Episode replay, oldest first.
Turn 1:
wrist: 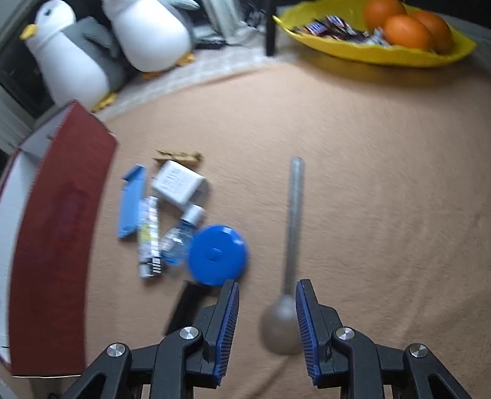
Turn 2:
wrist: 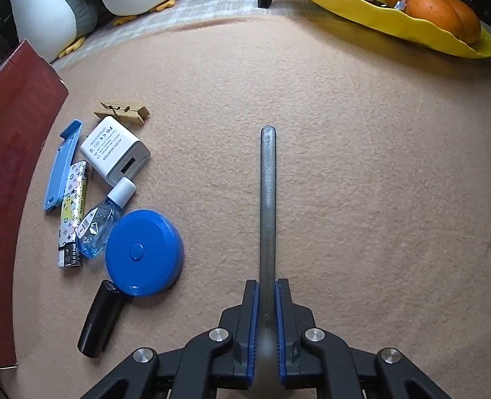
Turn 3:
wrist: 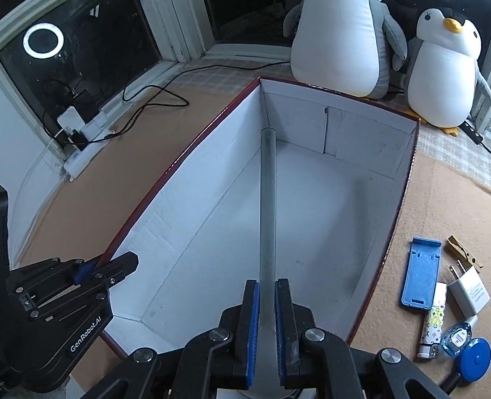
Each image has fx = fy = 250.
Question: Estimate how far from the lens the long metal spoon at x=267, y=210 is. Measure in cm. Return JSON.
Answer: {"result_cm": 15.8}

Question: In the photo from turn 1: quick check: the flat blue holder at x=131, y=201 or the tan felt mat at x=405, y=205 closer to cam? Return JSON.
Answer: {"result": "tan felt mat"}

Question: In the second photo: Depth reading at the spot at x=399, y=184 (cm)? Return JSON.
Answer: {"result_cm": 13.6}

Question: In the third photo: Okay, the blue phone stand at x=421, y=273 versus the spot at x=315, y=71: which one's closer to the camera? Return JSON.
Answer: {"result": "blue phone stand at x=421, y=273"}

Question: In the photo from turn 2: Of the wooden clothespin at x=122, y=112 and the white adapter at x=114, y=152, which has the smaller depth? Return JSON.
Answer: {"result": "white adapter"}

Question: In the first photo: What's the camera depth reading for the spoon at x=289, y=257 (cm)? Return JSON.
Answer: {"result_cm": 18.4}

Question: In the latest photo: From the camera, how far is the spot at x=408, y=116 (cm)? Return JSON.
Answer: {"result_cm": 19.7}

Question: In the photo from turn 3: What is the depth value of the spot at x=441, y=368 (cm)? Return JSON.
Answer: {"result_cm": 14.1}

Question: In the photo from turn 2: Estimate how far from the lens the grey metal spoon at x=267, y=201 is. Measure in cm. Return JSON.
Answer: {"result_cm": 14.1}

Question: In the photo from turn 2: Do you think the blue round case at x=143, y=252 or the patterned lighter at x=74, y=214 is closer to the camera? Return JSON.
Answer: {"result": "blue round case"}

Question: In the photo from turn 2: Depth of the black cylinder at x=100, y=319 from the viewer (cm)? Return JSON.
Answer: {"result_cm": 11.5}

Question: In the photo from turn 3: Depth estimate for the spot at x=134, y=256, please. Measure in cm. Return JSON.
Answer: {"result_cm": 19.9}

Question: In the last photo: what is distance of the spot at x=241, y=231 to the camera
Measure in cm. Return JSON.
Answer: {"result_cm": 27.2}

